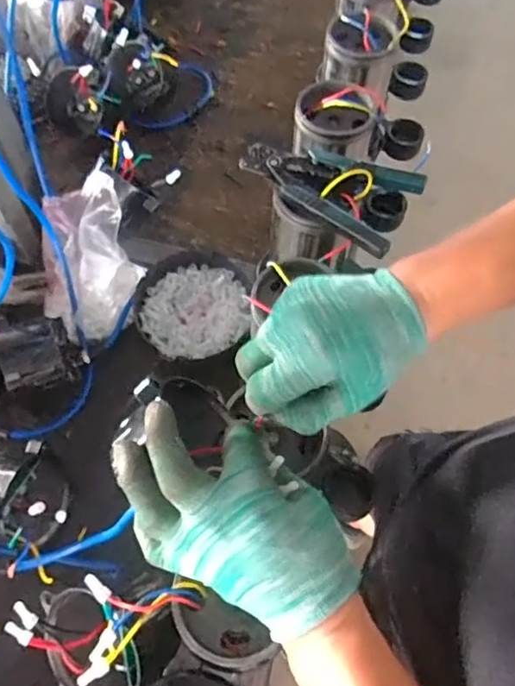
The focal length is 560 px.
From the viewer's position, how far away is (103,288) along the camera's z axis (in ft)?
2.142

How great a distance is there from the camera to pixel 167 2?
0.989 metres

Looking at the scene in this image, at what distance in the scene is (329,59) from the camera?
2.257ft

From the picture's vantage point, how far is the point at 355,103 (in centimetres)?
61.1

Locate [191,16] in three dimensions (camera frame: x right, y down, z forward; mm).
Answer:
(-114, -576, 989)

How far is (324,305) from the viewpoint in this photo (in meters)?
0.361

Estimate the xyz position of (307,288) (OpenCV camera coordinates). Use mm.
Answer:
(34, -37, 372)

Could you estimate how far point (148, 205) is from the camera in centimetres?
71.7

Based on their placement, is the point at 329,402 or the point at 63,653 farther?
the point at 63,653

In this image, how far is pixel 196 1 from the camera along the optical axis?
3.278 ft

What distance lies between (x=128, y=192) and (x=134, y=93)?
23.9cm

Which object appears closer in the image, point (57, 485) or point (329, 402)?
point (329, 402)

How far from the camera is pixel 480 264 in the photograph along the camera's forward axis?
365 mm

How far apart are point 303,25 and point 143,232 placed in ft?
1.782

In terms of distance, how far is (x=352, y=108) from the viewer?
616mm

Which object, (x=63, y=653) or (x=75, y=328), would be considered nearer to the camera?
(x=63, y=653)

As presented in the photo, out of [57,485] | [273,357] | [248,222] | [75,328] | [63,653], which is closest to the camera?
[273,357]

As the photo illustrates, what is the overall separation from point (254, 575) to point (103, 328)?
1.380 feet

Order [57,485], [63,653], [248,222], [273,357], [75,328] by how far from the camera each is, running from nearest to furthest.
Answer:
[273,357] → [63,653] → [57,485] → [75,328] → [248,222]

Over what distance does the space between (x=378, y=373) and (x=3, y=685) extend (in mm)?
468

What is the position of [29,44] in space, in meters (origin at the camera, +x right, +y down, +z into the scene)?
(-0.357, -0.470, 0.887)

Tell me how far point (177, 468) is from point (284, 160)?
1.180 ft

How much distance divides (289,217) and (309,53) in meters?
0.518
